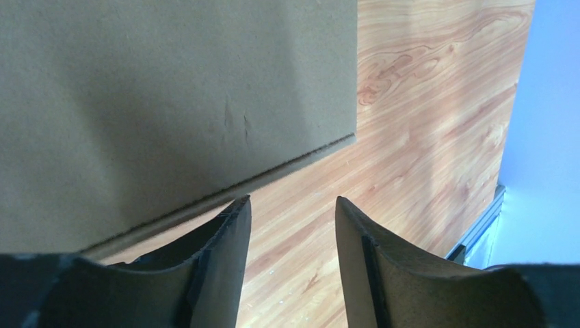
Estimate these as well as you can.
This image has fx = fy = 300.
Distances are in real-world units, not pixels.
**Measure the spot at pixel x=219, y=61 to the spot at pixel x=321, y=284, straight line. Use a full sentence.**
Measured in 3D, the distance from the spot at pixel x=219, y=61 to the spot at pixel x=321, y=284 is 0.256 meters.

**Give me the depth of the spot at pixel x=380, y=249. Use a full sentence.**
The spot at pixel x=380, y=249 sits 0.083 meters from the camera.

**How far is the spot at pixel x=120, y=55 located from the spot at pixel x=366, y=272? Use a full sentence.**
In the real scene, the spot at pixel x=120, y=55 and the spot at pixel x=366, y=272 are separated by 0.095 meters, point to point.

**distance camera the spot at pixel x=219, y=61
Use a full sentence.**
The spot at pixel x=219, y=61 appears at a camera distance of 0.102 meters.

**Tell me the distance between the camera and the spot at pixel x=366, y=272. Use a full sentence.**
Seen from the camera, the spot at pixel x=366, y=272 lies at a depth of 0.086 meters.

